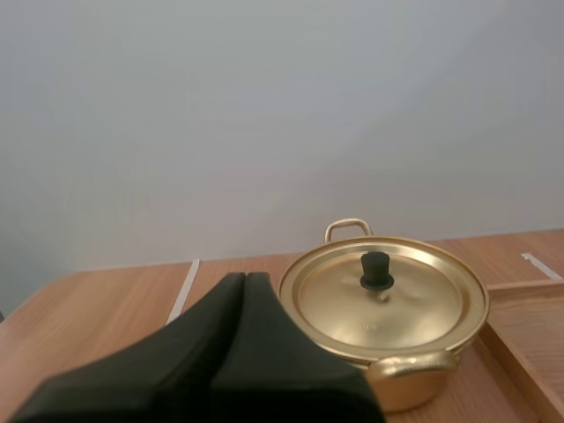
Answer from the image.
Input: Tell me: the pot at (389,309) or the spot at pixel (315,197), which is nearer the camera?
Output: The pot at (389,309)
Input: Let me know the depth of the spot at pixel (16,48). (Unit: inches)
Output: 15.6 inches
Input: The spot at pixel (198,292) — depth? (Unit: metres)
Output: 0.439 metres
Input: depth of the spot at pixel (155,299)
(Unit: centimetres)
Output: 43.2 centimetres
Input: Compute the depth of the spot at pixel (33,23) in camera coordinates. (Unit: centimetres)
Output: 38.7 centimetres
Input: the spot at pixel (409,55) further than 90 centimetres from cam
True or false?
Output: False
